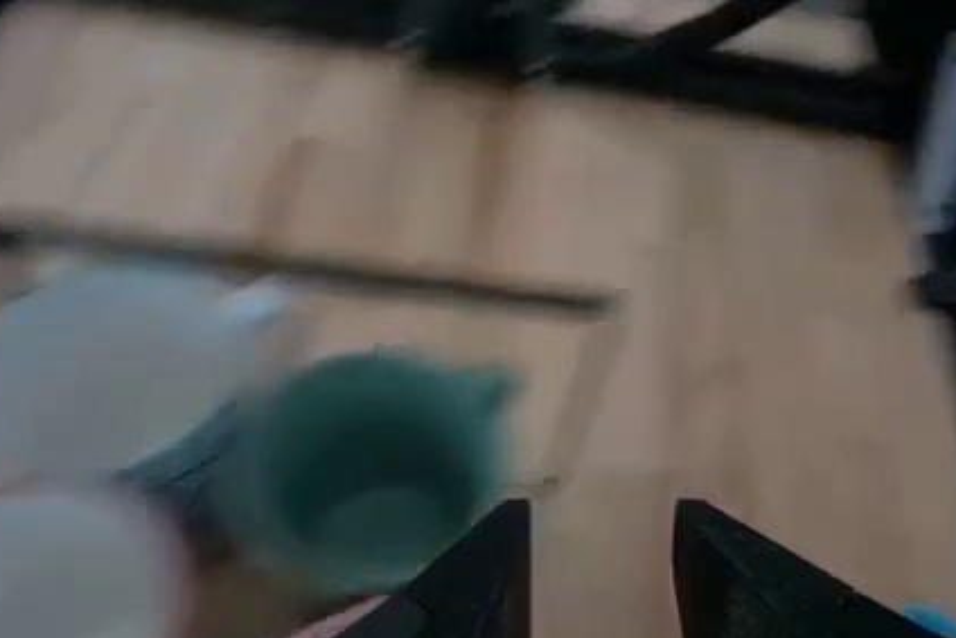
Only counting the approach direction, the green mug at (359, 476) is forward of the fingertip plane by 7.5 inches.
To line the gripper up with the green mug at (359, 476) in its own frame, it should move 3.6 inches to the left and 3.1 inches down.
